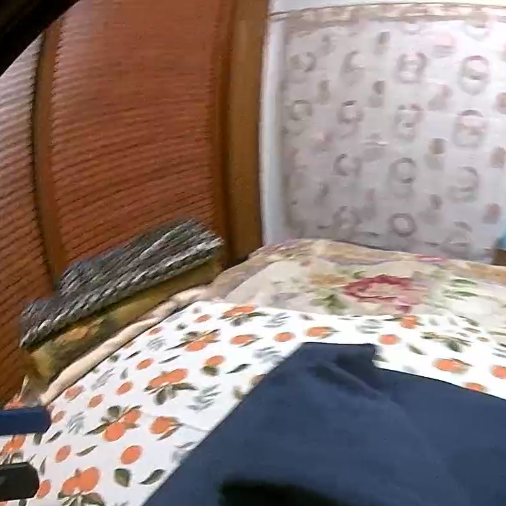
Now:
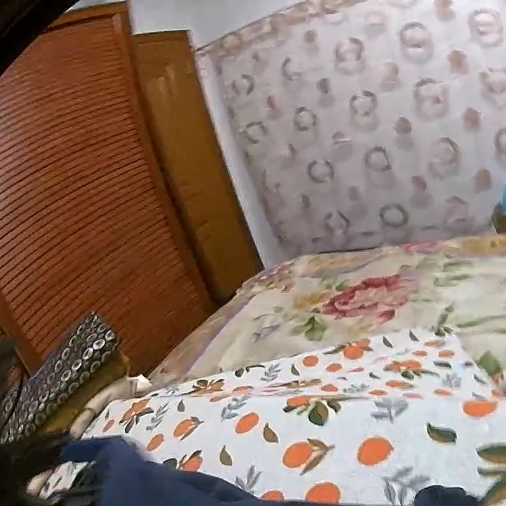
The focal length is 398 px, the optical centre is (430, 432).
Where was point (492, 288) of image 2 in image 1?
[494, 309]
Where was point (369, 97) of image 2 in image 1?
[415, 111]
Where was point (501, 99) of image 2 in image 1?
out of view
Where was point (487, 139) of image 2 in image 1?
out of view
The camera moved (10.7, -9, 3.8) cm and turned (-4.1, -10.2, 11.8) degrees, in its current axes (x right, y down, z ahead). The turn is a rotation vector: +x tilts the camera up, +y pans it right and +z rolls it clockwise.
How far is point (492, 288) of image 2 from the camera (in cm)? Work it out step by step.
In image 1: (494, 309)
Lens distortion: too large to triangulate
Depth ≈ 94.3 cm
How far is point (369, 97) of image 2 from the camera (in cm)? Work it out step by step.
In image 1: (415, 111)
Lens distortion: too large to triangulate
Depth ≈ 137.0 cm
